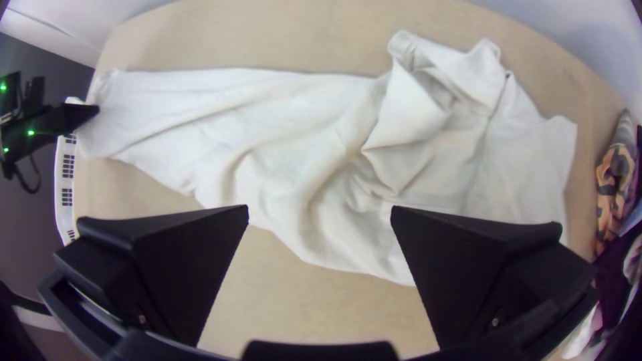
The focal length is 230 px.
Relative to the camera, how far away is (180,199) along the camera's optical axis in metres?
0.21

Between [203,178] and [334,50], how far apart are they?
0.16m

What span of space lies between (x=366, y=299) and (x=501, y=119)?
18.6cm

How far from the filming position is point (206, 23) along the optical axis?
230 millimetres

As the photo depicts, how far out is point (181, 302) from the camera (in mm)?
50

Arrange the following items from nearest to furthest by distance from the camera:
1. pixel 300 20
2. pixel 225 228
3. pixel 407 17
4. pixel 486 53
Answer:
pixel 225 228 → pixel 486 53 → pixel 407 17 → pixel 300 20

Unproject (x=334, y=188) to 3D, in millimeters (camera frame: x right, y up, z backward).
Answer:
(9, -24, -156)

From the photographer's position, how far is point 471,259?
1.97 inches

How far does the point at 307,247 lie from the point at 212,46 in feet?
0.76

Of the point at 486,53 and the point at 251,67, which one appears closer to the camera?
the point at 486,53

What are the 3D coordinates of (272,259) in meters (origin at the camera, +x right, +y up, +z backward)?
(-0.043, -0.091, -0.181)

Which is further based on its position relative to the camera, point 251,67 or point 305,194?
point 251,67

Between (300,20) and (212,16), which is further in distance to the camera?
(212,16)

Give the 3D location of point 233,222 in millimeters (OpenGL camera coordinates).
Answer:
(-38, -30, -90)

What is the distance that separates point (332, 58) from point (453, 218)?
0.532 feet

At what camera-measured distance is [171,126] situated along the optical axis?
0.21m

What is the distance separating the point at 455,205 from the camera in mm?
146

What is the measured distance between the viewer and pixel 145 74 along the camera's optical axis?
0.25m

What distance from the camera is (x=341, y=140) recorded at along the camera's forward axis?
0.15 meters

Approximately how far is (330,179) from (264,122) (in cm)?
6.7

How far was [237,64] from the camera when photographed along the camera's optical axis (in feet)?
0.69

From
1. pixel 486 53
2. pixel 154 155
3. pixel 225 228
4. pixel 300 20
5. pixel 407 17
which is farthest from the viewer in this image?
pixel 154 155

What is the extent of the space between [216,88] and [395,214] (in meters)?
0.19
